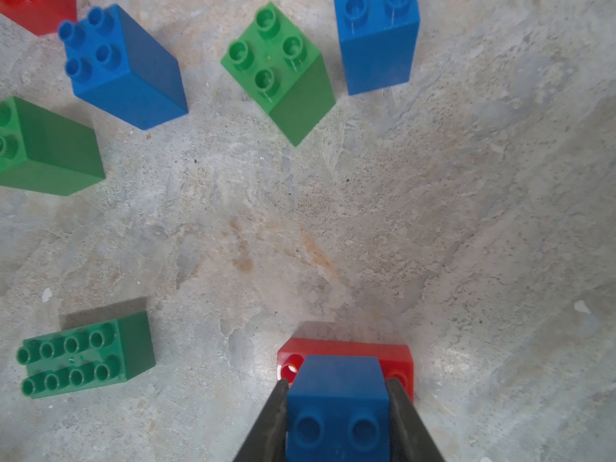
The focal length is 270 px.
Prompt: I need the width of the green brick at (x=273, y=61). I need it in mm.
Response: 31mm

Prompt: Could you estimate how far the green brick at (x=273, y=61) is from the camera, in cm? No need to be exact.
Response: 11cm

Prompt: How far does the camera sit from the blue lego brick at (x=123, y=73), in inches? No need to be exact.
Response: 5in

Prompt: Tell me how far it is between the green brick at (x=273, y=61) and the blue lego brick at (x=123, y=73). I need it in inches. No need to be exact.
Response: 3in

